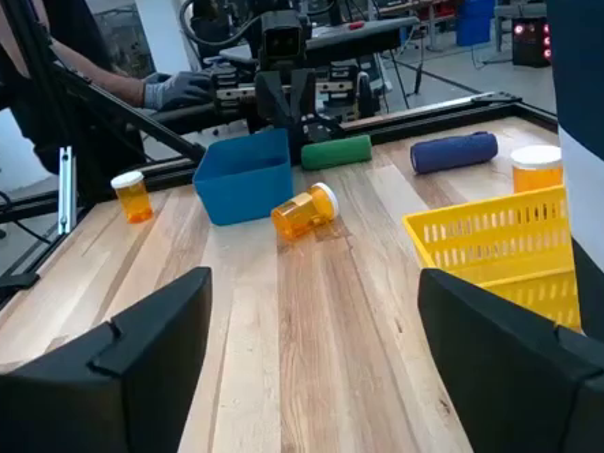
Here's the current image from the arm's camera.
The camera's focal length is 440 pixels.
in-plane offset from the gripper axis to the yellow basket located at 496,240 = right: 17.8 cm, down: 10.0 cm
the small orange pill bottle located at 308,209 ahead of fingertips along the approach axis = 38.6 cm
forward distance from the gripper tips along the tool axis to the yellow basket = 24.4 cm
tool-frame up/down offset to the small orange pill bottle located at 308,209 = down: 12.4 cm
